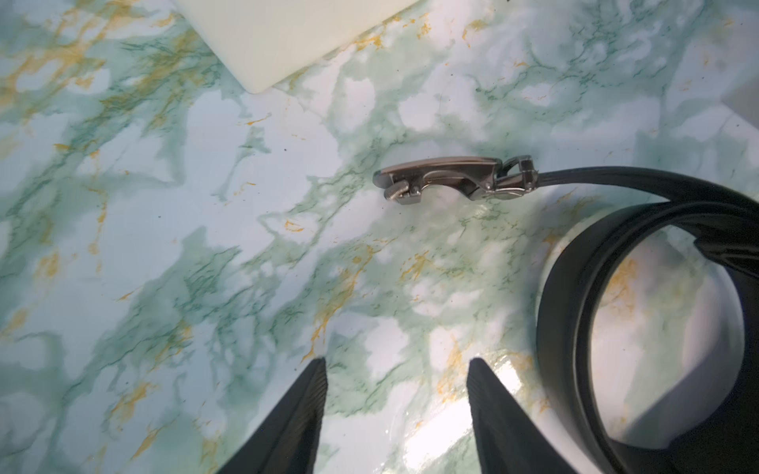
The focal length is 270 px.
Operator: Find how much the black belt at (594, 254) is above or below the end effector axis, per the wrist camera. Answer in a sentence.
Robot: Aligning the fingers with the black belt at (594, 254), as seen in the wrist camera, takes a vertical move of 1.2 cm up.
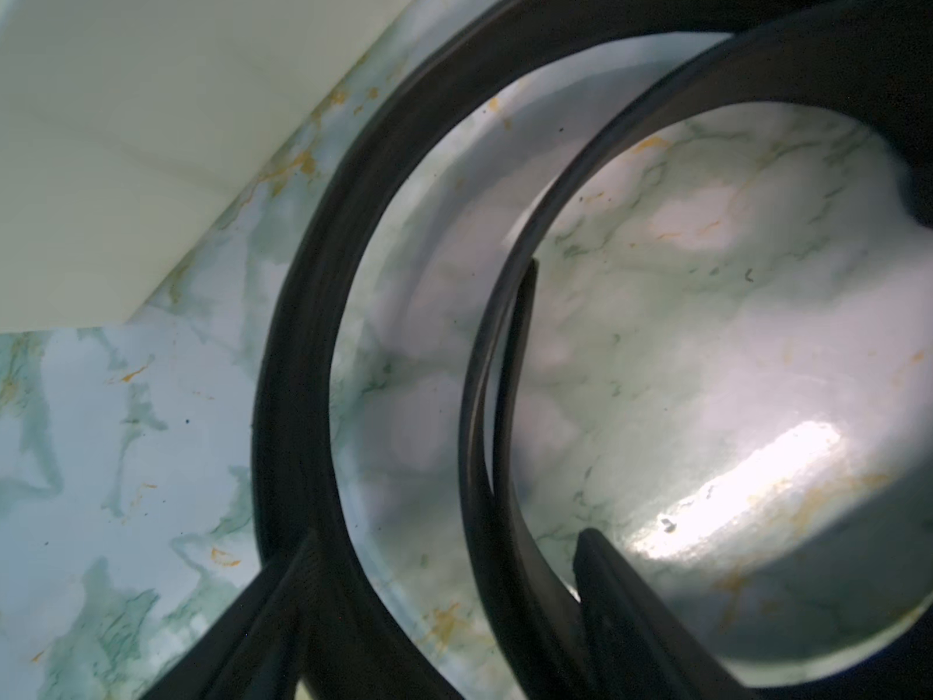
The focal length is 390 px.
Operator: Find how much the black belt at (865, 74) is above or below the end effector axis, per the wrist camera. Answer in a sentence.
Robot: Aligning the fingers with the black belt at (865, 74), as seen in the wrist camera, takes a vertical move of 9.7 cm up.
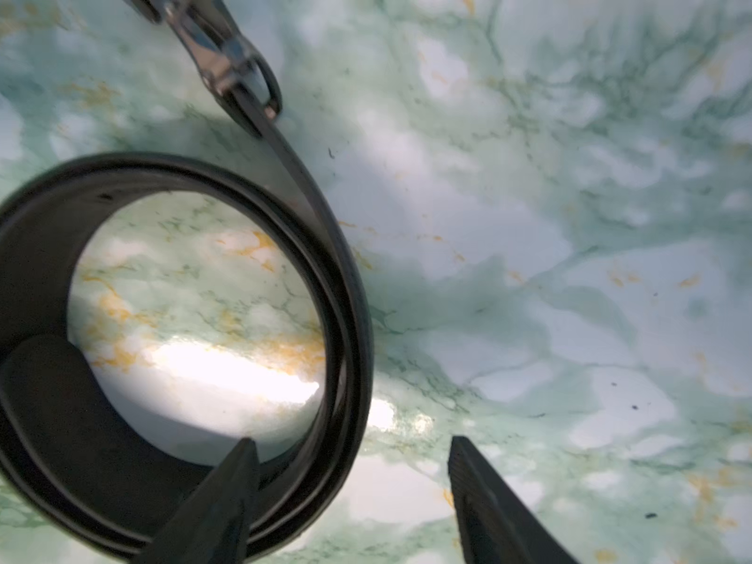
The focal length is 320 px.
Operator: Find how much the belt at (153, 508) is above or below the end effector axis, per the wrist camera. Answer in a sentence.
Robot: Aligning the fingers with the belt at (153, 508), as seen in the wrist camera, takes a vertical move of 4.9 cm down.
